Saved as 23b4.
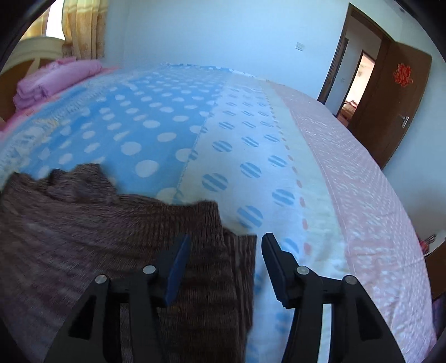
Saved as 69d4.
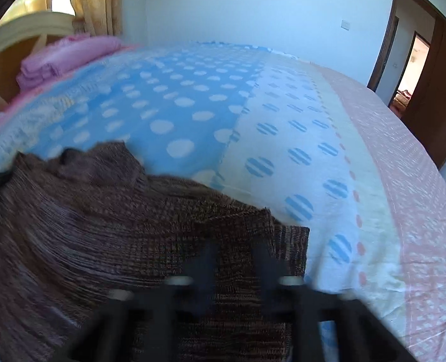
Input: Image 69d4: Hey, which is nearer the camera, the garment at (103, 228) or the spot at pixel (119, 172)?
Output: The garment at (103, 228).
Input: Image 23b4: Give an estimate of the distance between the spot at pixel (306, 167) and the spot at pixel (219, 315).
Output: Roughly 26.5 centimetres.
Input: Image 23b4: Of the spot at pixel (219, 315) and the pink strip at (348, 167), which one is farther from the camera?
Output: The pink strip at (348, 167).
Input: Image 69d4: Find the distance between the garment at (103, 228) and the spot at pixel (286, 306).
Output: Roughly 13.5 centimetres.
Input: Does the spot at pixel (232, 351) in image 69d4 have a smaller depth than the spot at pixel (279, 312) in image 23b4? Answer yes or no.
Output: Yes.
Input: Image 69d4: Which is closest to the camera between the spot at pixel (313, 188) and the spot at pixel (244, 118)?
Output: The spot at pixel (313, 188).
